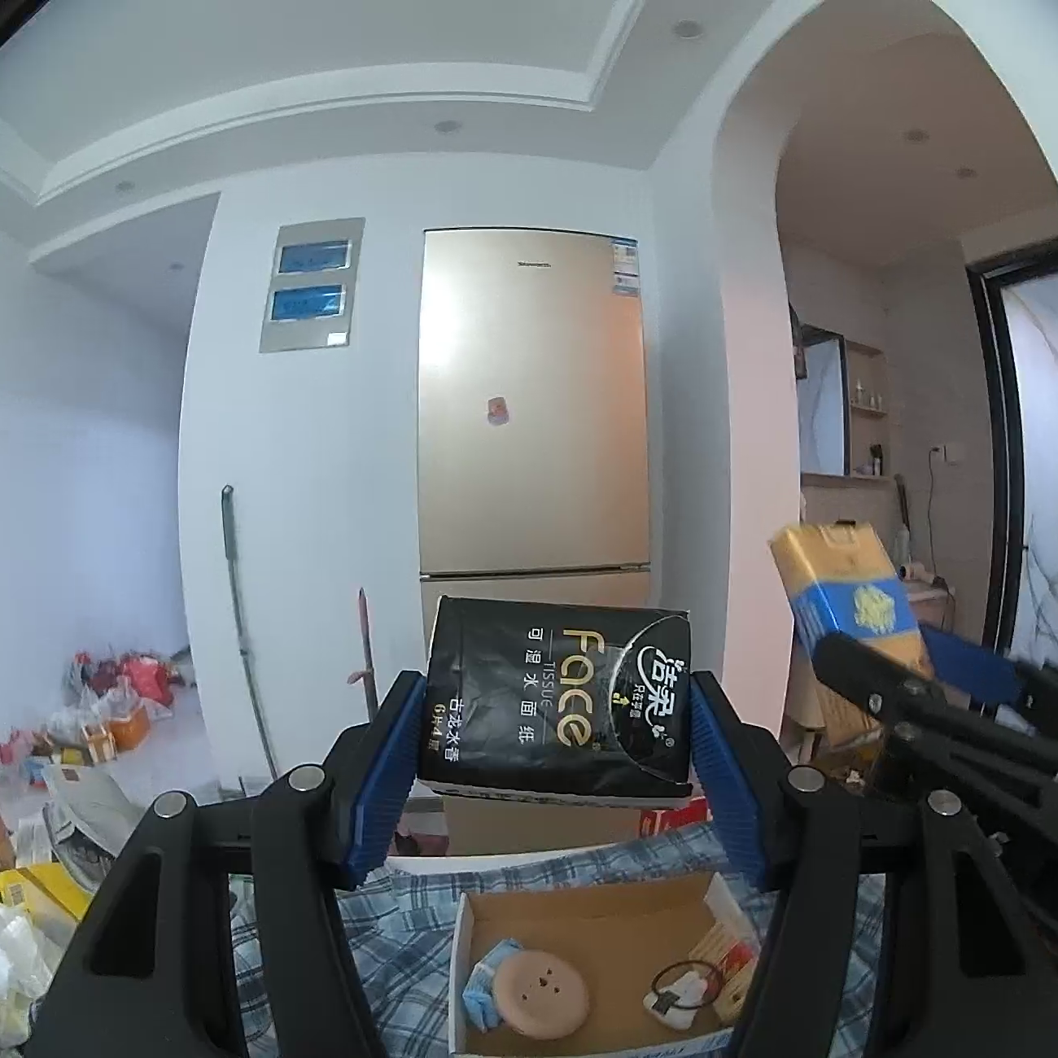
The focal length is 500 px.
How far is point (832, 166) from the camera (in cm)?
116.9
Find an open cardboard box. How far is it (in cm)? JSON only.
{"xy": [598, 904], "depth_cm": 38.1}
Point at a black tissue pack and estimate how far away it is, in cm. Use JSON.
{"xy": [557, 692], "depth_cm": 10.6}
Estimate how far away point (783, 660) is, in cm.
134.6
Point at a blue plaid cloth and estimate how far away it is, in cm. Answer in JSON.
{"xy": [395, 945], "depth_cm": 32.6}
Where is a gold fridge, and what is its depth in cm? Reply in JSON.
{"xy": [533, 400], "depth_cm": 107.2}
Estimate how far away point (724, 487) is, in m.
1.30
